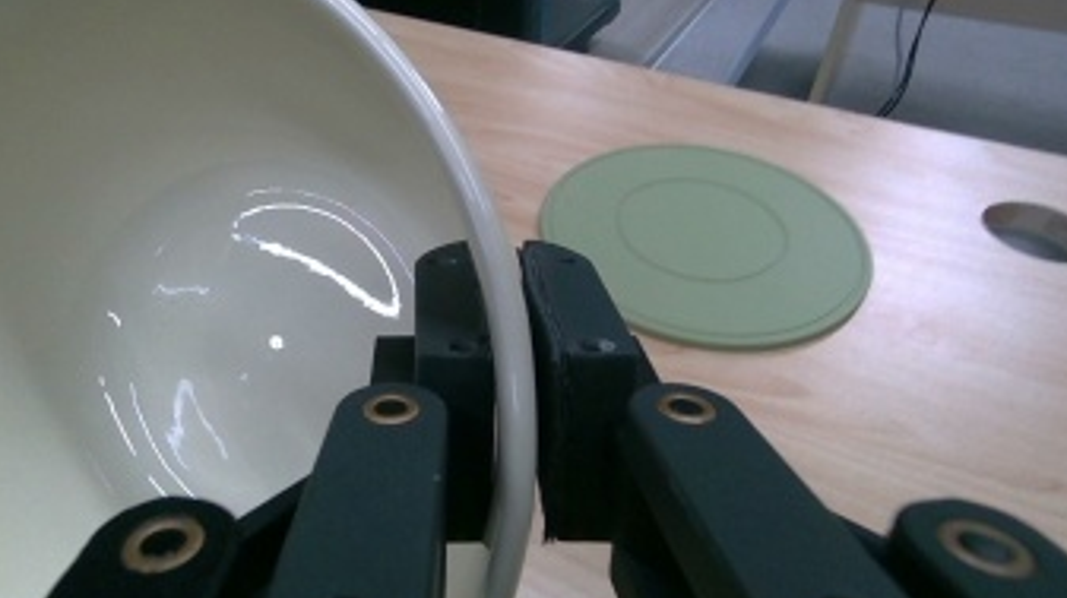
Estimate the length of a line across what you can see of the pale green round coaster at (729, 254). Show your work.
True span ≈ 15.8 cm
Edge pixels: (543, 205), (868, 287)
Span in pixels = √((868 - 543)² + (287 - 205)²) = 335 px
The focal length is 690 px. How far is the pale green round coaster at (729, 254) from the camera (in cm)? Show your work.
Distance = focal length · true span / span in pixels = 690 · 15.8 / 335 = 32.5 cm
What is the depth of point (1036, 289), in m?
0.313
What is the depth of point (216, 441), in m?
0.147
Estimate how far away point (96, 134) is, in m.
0.141
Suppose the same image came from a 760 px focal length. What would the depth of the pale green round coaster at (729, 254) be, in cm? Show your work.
Distance = focal length · true span / span in pixels = 760 · 15.8 / 335 = 35.8 cm
